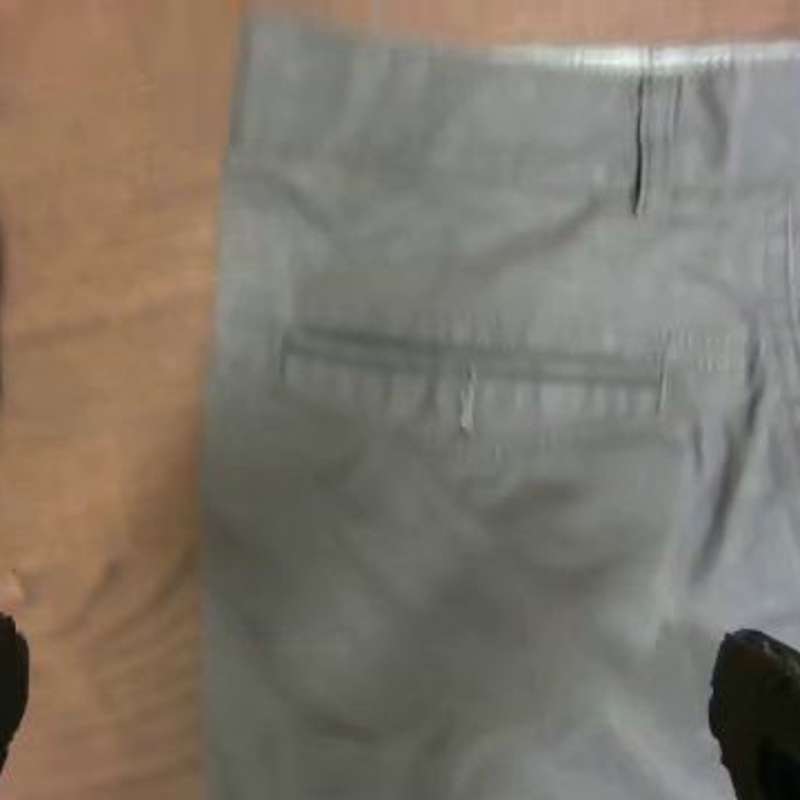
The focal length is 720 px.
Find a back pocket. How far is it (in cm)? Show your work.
Position in the image: (463, 396)
Endpoints: (283, 379), (660, 409)
Size in the image = sqrt((660 - 283)**2 + (409 - 379)**2) = 378 px
Real size ~ 13.3 cm
Depth = focal length * real size / size in the image = 720 * 13.3 / 378 = 25.3 cm
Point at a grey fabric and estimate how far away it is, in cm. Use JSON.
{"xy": [645, 385], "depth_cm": 24.9}
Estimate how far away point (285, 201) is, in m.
0.261
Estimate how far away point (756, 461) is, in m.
0.246
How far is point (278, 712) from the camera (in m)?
0.262
